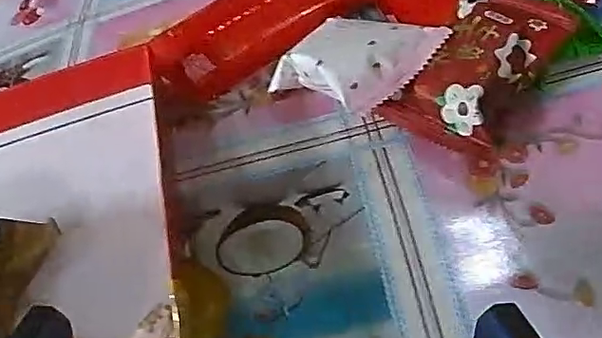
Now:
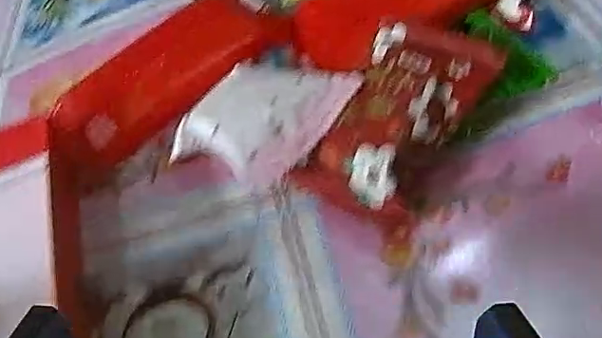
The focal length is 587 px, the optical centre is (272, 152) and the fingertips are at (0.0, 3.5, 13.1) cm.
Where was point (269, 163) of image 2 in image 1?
[367, 96]
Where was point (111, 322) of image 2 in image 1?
[205, 235]
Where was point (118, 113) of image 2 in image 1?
[213, 53]
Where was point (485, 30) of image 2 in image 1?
[556, 1]
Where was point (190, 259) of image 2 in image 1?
[284, 181]
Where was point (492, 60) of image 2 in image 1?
[565, 23]
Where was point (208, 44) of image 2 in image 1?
out of view
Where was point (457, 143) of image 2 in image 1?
[533, 91]
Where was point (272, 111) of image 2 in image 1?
[371, 51]
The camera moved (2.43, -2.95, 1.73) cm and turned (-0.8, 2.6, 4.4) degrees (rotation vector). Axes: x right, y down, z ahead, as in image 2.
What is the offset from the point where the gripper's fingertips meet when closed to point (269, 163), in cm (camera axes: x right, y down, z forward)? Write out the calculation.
Same point in image 1: (367, 96)
Lens distortion: small
With the camera's turn undone = (367, 96) rotated by (0.8, -2.6, -4.4) degrees = (335, 82)
Disparity in y = 82 - 163 = -81 px
Pixels from centre = 82 - 152 = -70 px
Depth = (focal length · move down - pixels from centre · move ahead) / disparity = (587 · (-2.95) - (-70) · 1.73) / (-81) = (-1731.65 - (-121.1)) / (-81) = -1610.55 / (-81) = 19.9 cm
Right of the camera = (x - centre x) · depth / focal length = (269 - 272) · 19.9 / 587 = -0.1 cm
Down from the camera = (y - centre y) · depth / focal length = (163 - 152) · 19.9 / 587 = 0.4 cm
From the fingertips = (right, down, depth) - fingertips = (-0.1, 0.4, 19.9) - (0.0, 3.5, 13.1) = (-0.1, -3.1, 6.8) cm
Between the fingers? no
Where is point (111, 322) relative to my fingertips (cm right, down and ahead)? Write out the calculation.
Same point in image 1: (205, 235)
Lens distortion: too large to triangulate
Depth by eye ≈ 19.3 cm
Right of the camera ≈ -5.6 cm
Down from the camera ≈ 5.9 cm
From the fingertips = (right, down, depth) - fingertips = (-5.6, 5.9, 19.3) - (0.0, 3.5, 13.1) = (-5.6, 2.4, 6.2) cm
Between the fingers? no
